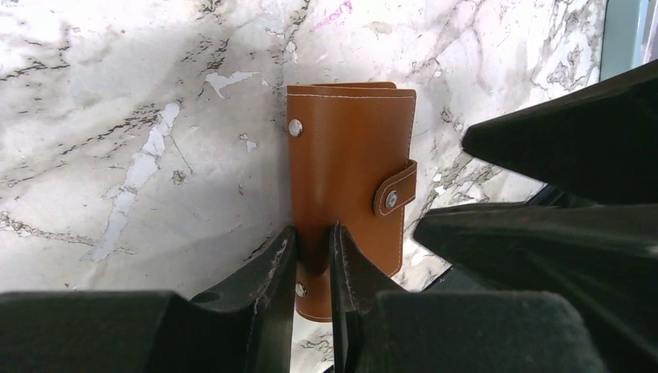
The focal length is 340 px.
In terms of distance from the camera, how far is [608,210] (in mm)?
83

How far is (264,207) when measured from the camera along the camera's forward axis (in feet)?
0.494

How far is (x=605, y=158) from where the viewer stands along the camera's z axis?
12.9 cm

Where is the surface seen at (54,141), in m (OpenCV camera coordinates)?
(-0.084, -0.015, 0.100)

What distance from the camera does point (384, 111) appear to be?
14.7 cm

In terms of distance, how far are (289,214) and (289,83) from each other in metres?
0.059

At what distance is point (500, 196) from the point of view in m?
0.293

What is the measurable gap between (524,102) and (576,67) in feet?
0.346

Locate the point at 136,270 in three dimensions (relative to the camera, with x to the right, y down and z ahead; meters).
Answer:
(-0.073, 0.030, 0.124)

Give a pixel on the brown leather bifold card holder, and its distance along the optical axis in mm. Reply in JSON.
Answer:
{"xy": [349, 155], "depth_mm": 140}

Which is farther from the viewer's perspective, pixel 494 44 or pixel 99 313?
pixel 494 44

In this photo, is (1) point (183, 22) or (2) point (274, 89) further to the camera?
(2) point (274, 89)

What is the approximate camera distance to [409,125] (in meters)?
0.166

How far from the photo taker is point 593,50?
34.2 centimetres

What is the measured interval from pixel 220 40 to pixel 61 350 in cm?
11.6

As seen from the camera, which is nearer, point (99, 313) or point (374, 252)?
point (99, 313)

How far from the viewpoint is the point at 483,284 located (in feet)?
0.382

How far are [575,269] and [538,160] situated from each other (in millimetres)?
66
